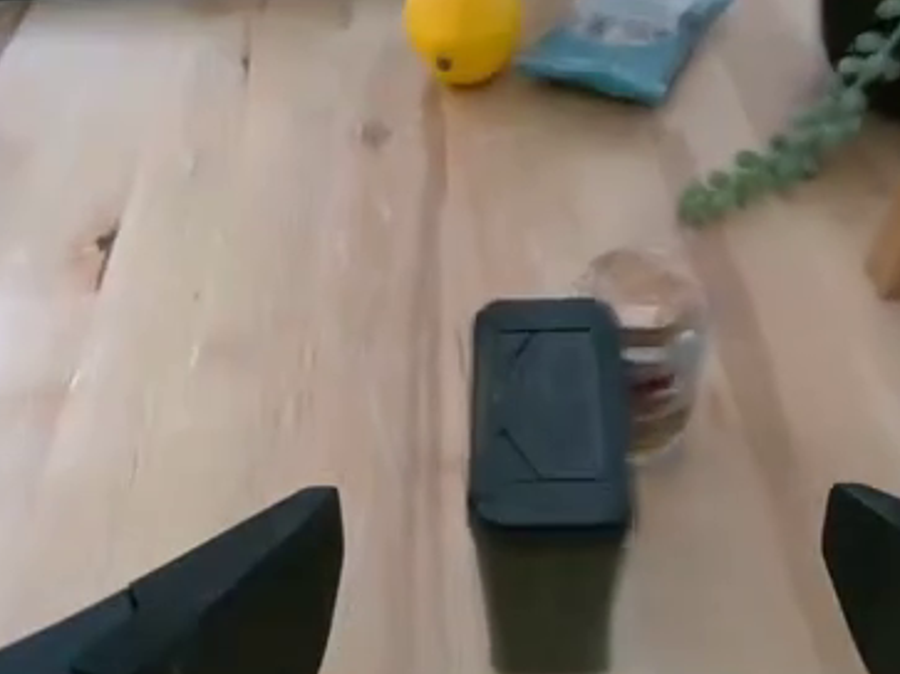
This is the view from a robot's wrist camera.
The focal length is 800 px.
Prompt: Is the gripper to the left of the small blue packet at pixel x=618, y=50 in the image?
Response: yes

Prompt: 600 mm forward along the gripper axis — would that still leave it short of the small blue packet at pixel x=618, y=50?
Response: no

